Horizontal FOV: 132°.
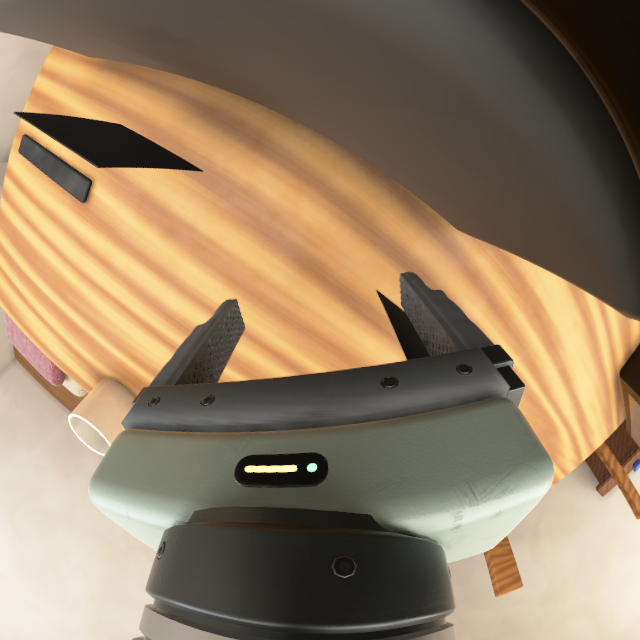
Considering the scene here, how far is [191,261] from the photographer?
25.4 cm

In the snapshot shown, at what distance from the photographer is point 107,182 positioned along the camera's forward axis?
0.694 feet

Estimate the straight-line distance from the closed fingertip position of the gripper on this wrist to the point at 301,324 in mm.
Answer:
100

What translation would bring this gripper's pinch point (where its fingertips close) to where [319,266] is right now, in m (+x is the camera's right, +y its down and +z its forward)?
(0.000, -0.037, 0.069)

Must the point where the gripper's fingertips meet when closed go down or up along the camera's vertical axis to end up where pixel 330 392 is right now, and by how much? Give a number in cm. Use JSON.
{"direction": "down", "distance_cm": 3.1}

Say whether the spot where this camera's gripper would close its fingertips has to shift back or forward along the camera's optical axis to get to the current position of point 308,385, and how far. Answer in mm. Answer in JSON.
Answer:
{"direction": "back", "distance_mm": 113}

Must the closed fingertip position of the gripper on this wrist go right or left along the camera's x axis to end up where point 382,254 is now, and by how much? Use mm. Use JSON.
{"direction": "right", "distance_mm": 59}

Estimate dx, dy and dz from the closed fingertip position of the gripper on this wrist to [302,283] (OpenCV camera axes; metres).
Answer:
(-0.016, -0.022, 0.077)

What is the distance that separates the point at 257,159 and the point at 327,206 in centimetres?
7.6

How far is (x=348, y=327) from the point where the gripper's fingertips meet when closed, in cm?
10.3

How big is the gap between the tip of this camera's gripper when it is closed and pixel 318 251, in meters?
0.081

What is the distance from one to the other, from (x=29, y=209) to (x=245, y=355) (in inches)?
15.48

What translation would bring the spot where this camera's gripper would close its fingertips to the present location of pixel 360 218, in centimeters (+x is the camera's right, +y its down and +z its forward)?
(3.7, -7.8, 4.8)

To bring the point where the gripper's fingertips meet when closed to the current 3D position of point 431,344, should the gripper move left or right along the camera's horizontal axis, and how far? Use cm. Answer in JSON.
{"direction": "right", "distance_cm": 5.3}

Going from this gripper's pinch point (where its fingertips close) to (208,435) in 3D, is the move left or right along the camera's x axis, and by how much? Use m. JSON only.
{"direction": "left", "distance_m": 0.026}

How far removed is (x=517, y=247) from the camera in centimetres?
11.7

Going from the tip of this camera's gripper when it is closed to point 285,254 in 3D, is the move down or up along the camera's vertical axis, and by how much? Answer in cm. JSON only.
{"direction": "up", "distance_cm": 4.8}

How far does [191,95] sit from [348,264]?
8.98 inches

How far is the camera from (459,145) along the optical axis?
67 millimetres

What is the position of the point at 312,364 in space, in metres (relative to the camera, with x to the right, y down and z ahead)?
(-0.008, 0.049, 0.304)
